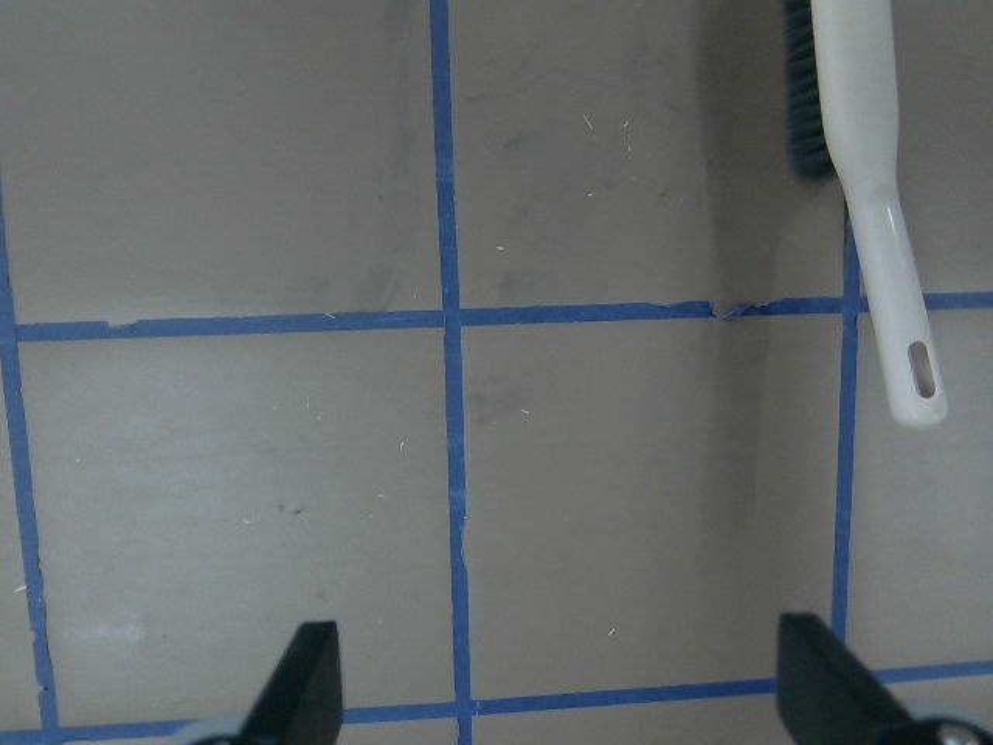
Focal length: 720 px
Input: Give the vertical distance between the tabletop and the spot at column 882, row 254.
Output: 6.7 centimetres
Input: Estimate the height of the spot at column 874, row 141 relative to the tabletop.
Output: 6.0 centimetres
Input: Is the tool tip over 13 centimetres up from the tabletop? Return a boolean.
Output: True
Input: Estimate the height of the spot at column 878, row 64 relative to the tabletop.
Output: 6.1 centimetres
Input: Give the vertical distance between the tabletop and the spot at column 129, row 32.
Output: 0.0 centimetres
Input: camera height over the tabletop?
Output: 41.0 centimetres
